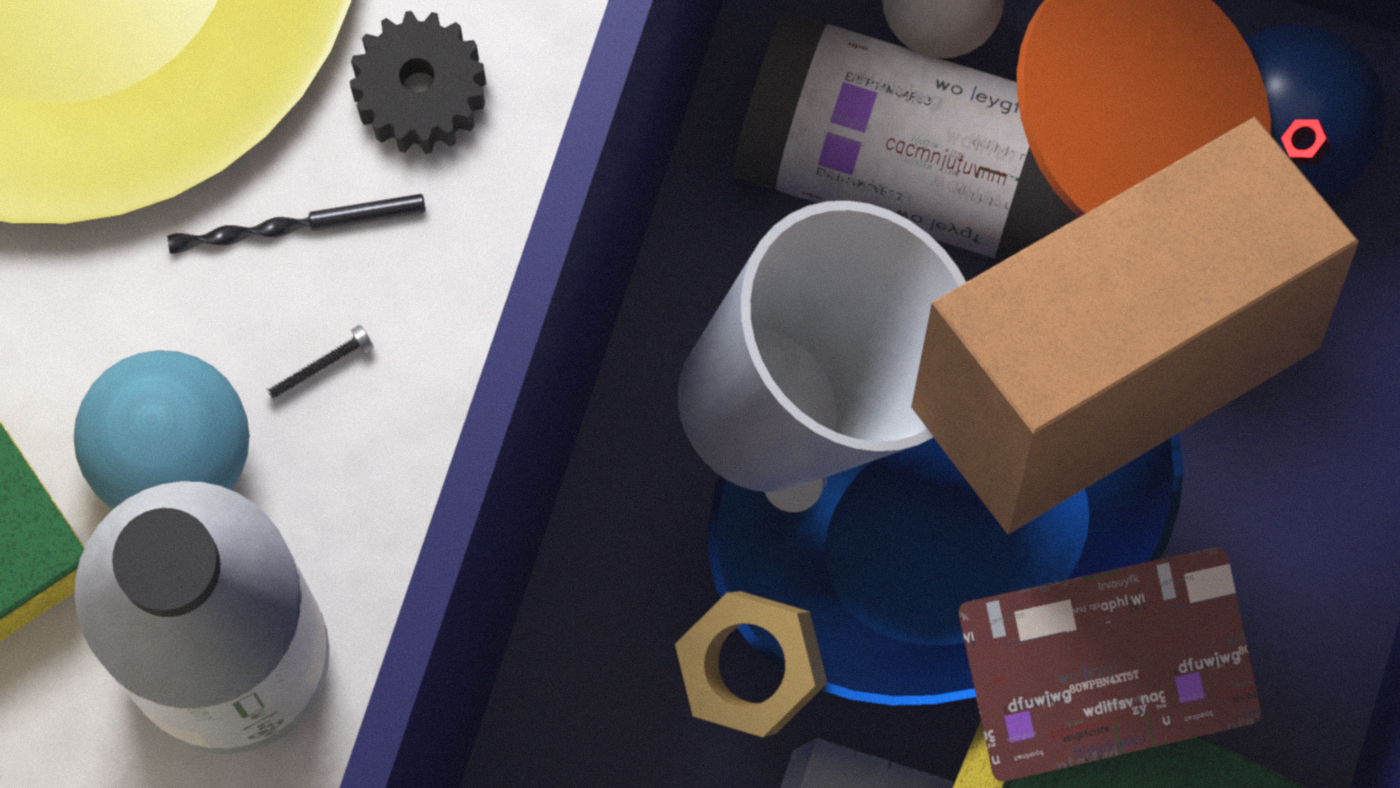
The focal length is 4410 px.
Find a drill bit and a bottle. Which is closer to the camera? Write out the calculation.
Drill bit: at (311, 221), depth ≈ 147.1 cm
Bottle: at (203, 617), depth ≈ 129.3 cm
Depths: 129.3 < 147.1
Closer to the camera: bottle
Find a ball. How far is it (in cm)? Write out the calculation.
Pixel: (159, 426)
Edge pixels: (73, 439), (244, 411)
Span in the image = √((244 - 73)² + (439 - 411)²) = 173 px
Actual span ≈ 5.5 cm
Distance from the camera = focal length × actual span / span in the image = 4410 × 5.5 / 173 = 140.2 cm
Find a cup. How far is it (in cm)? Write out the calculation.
Pixel: (819, 348)
Edge pixels: (788, 489), (849, 201)
Span in the image = √((849 - 788)² + (489 - 201)²) = 294 px
Actual span ≈ 9.2 cm
Distance from the camera = focal length × actual span / span in the image = 4410 × 9.2 / 294 = 138.0 cm
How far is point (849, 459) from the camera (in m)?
1.312
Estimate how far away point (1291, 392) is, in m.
1.462
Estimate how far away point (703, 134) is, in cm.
148.1
